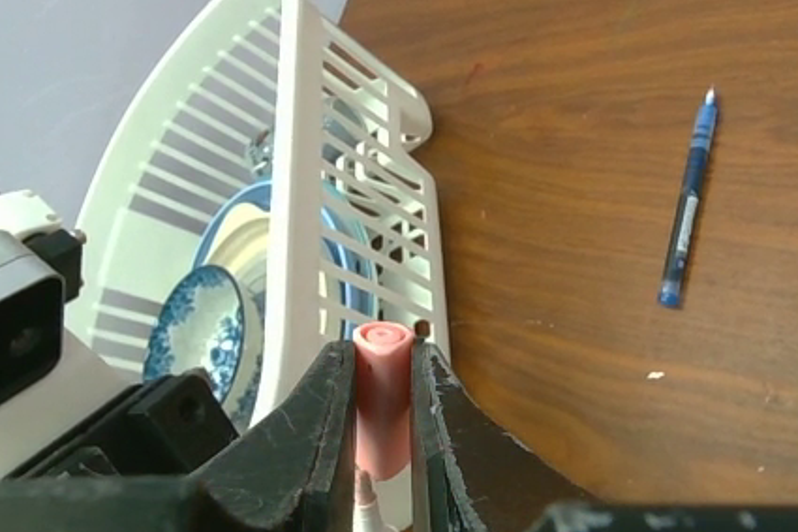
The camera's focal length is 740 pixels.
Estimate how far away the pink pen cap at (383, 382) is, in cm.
15.2
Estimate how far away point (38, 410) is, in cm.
20.4
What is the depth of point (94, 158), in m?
0.664
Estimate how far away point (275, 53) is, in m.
0.589
